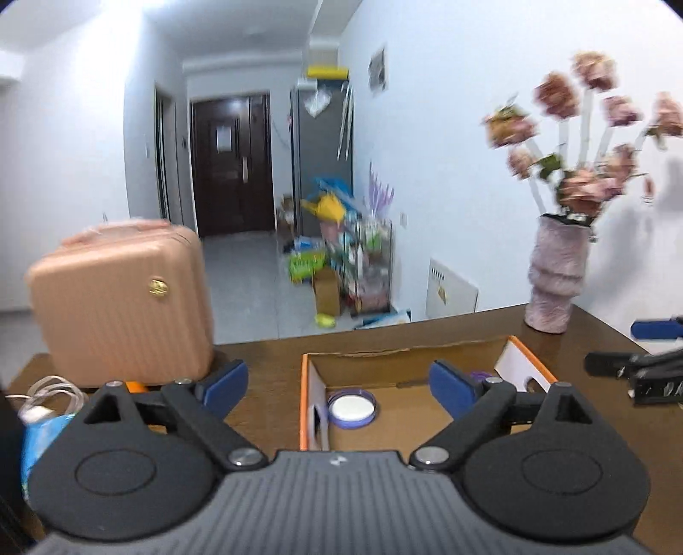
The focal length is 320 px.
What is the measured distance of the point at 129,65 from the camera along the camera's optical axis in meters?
1.762

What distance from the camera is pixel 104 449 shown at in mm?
47

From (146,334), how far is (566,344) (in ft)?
2.529

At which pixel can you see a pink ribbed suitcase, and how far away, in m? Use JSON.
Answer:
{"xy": [122, 299], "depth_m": 0.372}

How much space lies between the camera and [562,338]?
55.9 centimetres

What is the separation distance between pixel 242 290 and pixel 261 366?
235.2 cm

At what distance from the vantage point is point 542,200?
81.3 cm

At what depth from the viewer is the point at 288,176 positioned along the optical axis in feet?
14.670

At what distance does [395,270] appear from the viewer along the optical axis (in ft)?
6.925

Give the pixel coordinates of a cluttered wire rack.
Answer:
(363, 264)

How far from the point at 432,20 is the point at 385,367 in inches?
64.50

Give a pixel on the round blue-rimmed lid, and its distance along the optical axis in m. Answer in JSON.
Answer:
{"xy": [352, 409], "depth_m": 0.414}

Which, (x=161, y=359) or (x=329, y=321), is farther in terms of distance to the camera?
(x=329, y=321)

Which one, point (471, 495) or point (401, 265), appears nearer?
point (471, 495)

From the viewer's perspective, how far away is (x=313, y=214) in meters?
3.014

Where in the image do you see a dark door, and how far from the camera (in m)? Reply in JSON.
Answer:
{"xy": [233, 164], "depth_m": 4.240}

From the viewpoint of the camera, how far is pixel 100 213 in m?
2.069

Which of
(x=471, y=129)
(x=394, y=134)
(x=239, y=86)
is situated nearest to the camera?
(x=471, y=129)

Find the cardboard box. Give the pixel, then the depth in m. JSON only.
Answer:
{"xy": [401, 355], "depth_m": 0.453}

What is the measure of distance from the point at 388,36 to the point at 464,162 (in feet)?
4.138

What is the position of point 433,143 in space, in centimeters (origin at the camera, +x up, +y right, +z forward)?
(69.9, 46.6, 143.3)

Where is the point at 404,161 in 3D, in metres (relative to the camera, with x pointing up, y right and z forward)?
(0.740, 0.391, 1.803)
